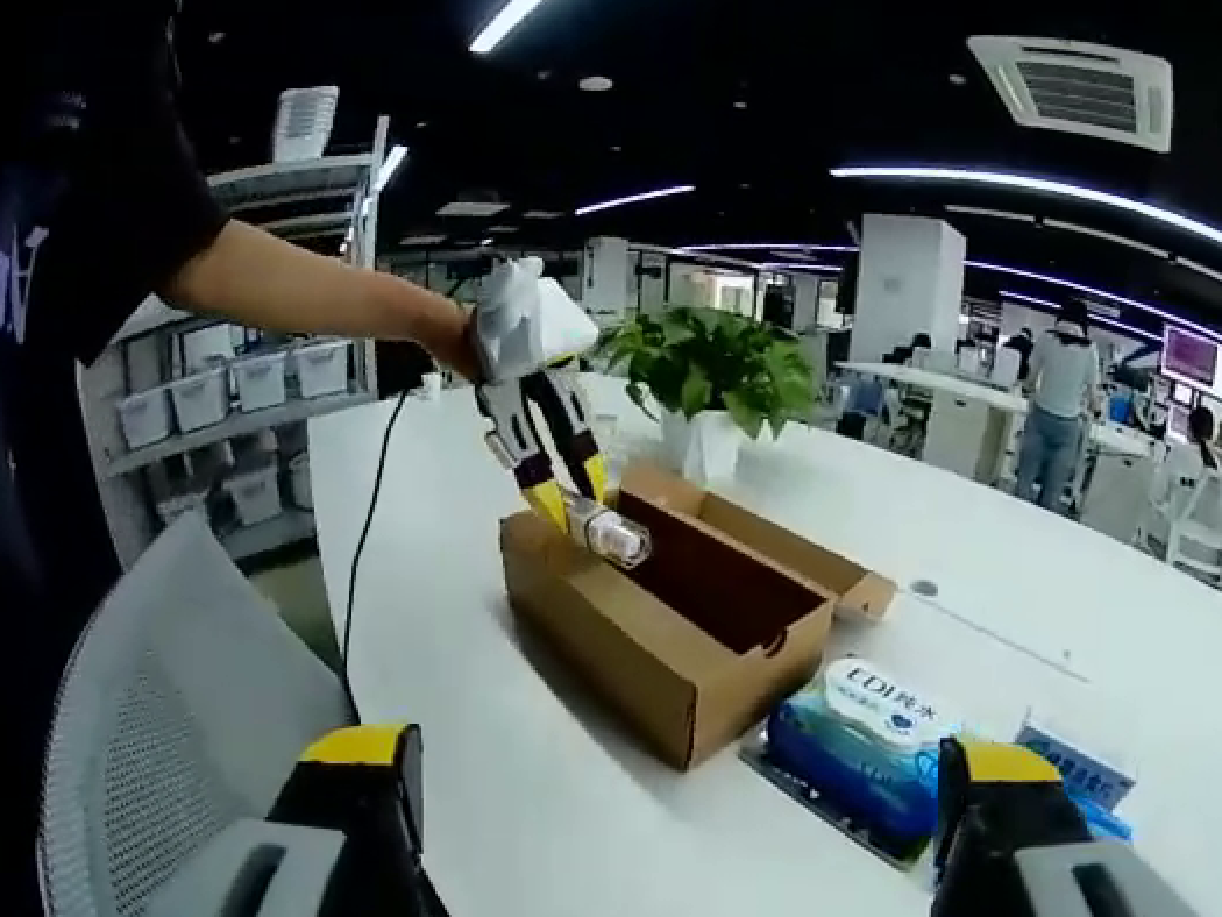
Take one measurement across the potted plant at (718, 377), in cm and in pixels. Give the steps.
Real span: about 25.3 cm
Opposite edges: (670, 308), (758, 434)
Apparent span = sqrt((758 - 670)^2 + (434 - 308)^2) = 154 px
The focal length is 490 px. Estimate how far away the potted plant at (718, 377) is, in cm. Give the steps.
Distance = focal length * real span / apparent span = 490 * 25.3 / 154 = 80.5 cm
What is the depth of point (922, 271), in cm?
462.5
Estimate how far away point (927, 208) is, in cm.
428.3
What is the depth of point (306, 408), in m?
1.70
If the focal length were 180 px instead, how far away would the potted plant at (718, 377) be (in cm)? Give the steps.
Distance = focal length * real span / apparent span = 180 * 25.3 / 154 = 29.6 cm
